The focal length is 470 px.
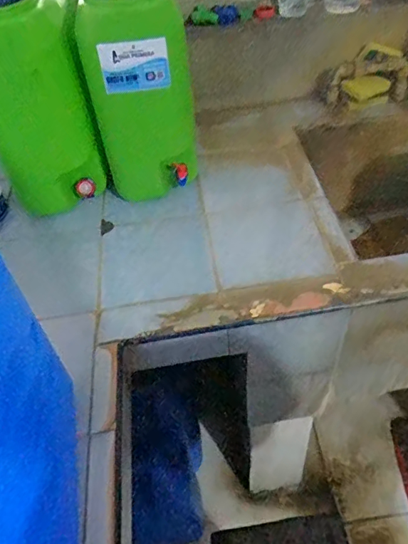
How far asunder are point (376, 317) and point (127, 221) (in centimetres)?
48.7

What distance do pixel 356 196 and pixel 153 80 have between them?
697 millimetres

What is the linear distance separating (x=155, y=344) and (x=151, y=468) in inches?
25.73

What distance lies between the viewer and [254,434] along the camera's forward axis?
105.6 centimetres

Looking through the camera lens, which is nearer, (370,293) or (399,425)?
(370,293)

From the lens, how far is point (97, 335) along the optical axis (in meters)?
0.734

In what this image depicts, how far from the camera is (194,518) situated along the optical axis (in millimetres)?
1261

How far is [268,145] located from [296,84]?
0.180 m

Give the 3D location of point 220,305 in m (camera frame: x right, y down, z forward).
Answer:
(0.027, 0.053, 0.759)

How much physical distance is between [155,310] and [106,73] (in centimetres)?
37.9

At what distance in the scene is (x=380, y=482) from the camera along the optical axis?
4.492 ft

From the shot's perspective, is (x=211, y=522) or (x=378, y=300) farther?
(x=211, y=522)

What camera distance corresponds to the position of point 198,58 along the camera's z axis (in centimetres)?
106.9

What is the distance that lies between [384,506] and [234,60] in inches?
49.26

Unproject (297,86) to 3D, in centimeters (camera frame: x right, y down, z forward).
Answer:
(22.5, -44.5, 109.7)

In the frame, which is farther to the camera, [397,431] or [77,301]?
[397,431]

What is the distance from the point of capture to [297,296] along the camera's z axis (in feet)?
2.535

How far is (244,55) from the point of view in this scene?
41.29 inches

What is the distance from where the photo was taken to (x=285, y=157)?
104.6 cm

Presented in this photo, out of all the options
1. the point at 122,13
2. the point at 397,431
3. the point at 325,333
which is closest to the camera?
the point at 122,13

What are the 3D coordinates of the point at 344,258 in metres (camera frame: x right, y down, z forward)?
(0.239, -0.023, 0.796)

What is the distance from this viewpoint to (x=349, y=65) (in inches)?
41.38

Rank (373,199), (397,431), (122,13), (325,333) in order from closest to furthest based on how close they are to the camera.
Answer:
(122,13), (325,333), (373,199), (397,431)
